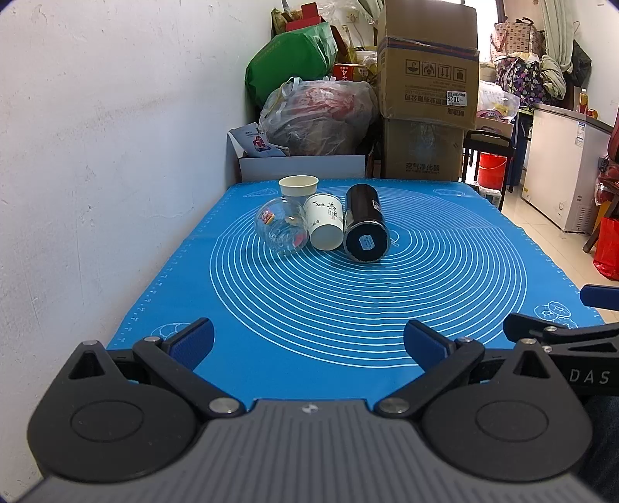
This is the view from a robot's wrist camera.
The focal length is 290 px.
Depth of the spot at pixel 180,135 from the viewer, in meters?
0.484 meters from the camera.

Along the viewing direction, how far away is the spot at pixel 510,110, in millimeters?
It's about 715 millimeters away.

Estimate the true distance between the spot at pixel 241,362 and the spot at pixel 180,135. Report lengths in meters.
It's about 0.440 meters.

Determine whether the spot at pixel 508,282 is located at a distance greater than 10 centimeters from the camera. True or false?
True.

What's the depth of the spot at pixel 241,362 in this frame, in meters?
About 0.266 meters.

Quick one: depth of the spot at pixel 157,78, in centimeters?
The depth is 37.6 centimeters.

